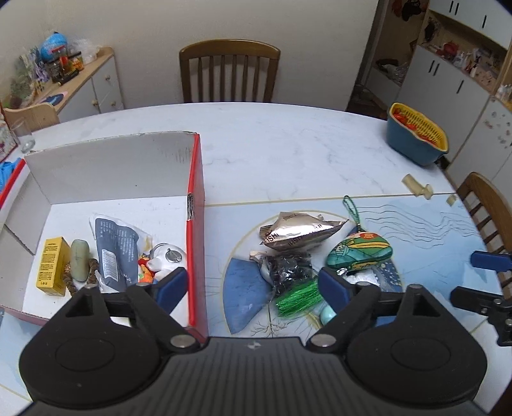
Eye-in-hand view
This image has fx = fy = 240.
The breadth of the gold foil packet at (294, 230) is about 4.1 centimetres.
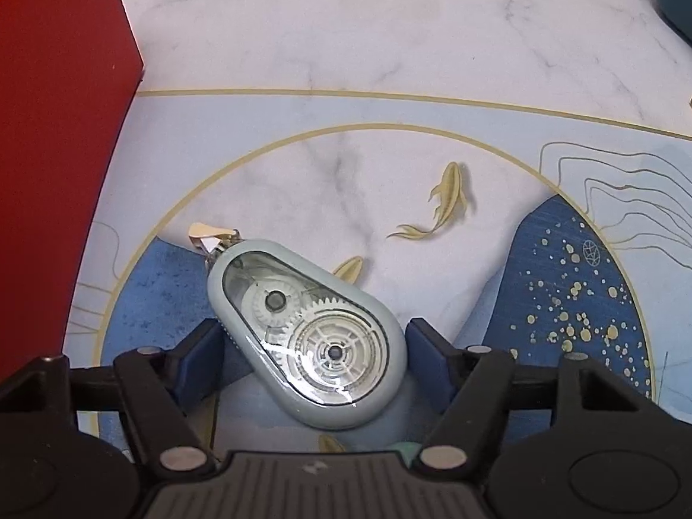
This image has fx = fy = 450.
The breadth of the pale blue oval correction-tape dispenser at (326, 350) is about 4.5 centimetres.
